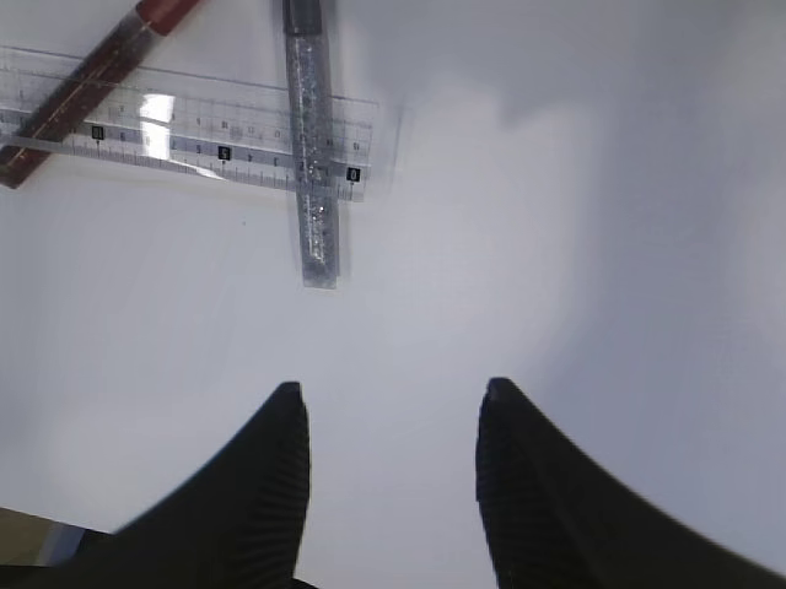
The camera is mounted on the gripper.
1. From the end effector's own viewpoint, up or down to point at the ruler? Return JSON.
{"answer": "up"}
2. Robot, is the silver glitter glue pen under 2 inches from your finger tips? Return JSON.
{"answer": false}
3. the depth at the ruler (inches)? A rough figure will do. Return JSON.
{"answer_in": 9}
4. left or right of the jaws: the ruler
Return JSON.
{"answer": "left"}
